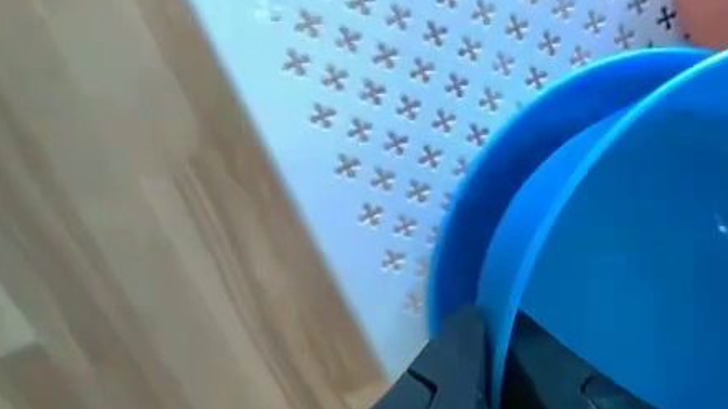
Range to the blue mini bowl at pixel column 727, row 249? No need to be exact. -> Around 0.13 meters.
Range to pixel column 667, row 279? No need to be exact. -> Around 0.13 meters.
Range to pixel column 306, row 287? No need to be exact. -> Around 0.33 meters.
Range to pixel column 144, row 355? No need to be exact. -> Around 0.33 meters.
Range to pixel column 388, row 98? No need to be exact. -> Around 0.16 meters.
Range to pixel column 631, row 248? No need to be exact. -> Around 0.13 meters.
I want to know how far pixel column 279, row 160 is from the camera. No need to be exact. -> Around 0.16 meters.
